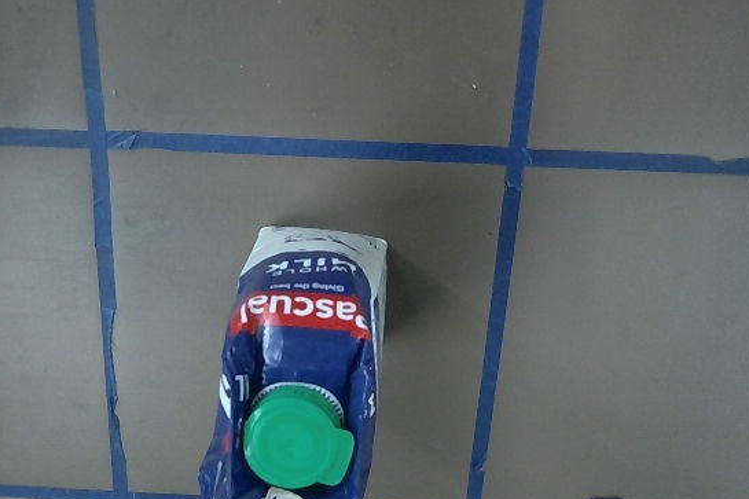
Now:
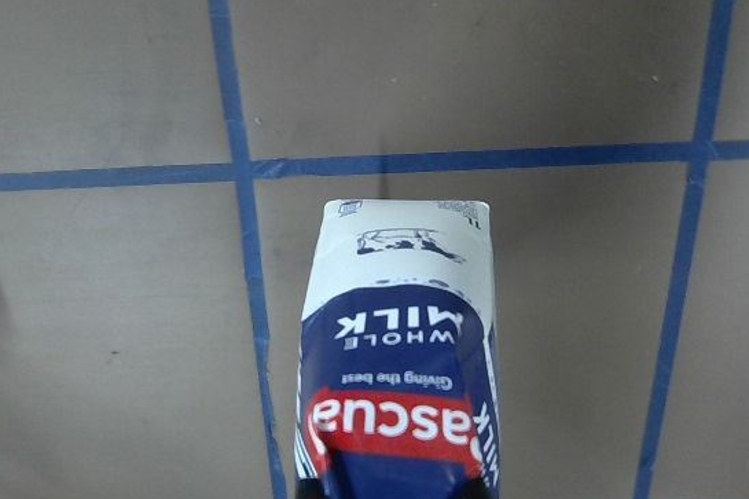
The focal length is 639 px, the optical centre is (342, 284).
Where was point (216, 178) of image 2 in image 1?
[72, 144]
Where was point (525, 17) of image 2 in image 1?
[359, 20]
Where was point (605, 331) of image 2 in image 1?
[435, 325]
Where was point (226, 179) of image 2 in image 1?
[81, 146]
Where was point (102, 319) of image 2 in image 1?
out of view
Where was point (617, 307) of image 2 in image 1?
[446, 301]
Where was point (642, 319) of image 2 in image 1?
[469, 315]
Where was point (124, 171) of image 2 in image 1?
out of view
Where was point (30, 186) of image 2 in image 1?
out of view
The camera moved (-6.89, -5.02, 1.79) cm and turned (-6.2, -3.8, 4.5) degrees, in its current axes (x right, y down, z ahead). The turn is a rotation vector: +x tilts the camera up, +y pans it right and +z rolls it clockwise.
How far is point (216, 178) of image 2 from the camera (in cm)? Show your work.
Match in image 1: (72, 144)
Lens distortion: small
With the camera's turn undone = (72, 144) rotated by (6.2, 3.8, -4.5) degrees = (101, 95)
Disparity in x = 101 - 216 = -115 px
Pixels from centre = 101 - 342 = -241 px
Depth = (focal length * move right - pixels from centre * move ahead) / disparity = (639 * (-6.89) - (-241) * 1.79) / (-115) = (-4402.71 - (-431.39)) / (-115) = -3971.32 / (-115) = 34.5 cm
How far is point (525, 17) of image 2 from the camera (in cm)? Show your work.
Match in image 1: (359, 20)
Lens distortion: small
With the camera's turn undone = (359, 20) rotated by (6.2, 3.8, -4.5) degrees = (379, -68)
Disparity in x = 379 - 525 = -146 px
Pixels from centre = 379 - 342 = 37 px
Depth = (focal length * move right - pixels from centre * move ahead) / disparity = (639 * (-6.89) - 37 * 1.79) / (-146) = (-4402.71 - 66.23) / (-146) = -4468.94 / (-146) = 30.6 cm
